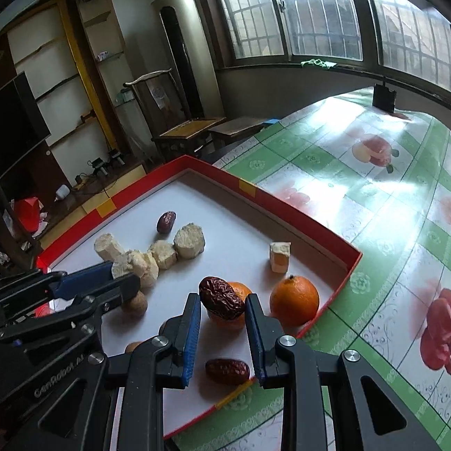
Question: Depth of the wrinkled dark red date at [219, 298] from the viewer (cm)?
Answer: 11.3 cm

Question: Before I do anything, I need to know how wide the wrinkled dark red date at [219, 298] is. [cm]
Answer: 1.8 cm

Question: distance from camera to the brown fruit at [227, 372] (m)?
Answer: 0.113 m

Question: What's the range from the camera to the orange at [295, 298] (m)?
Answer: 0.124 m

